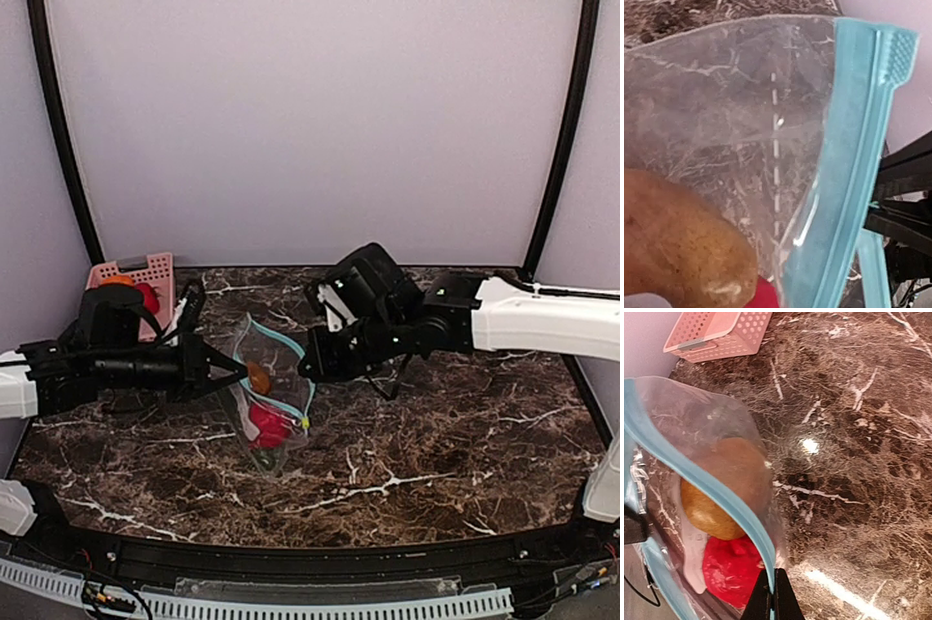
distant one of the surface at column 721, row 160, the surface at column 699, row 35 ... surface at column 699, row 35
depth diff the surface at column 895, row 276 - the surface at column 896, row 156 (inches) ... 16.3
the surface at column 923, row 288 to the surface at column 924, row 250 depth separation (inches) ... 18.7
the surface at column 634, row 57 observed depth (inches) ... 11.6
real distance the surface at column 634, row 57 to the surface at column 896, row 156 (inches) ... 9.6
